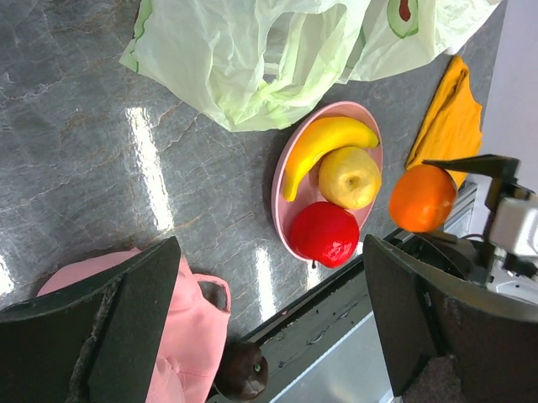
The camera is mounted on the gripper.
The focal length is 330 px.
Sweeping your eyes across the image from right to left, which do you reach first, the banana or the orange @ (424,193)?
Answer:
the orange
Could a small rightward step, from the camera's view, help line the gripper up with the round yellow fruit @ (350,175)?
Answer:
yes
From the camera's perspective, if the gripper moves sideways to knock the orange @ (424,193) aside, is the gripper side farthest from the orange @ (424,193) its left or right?
Answer:
left
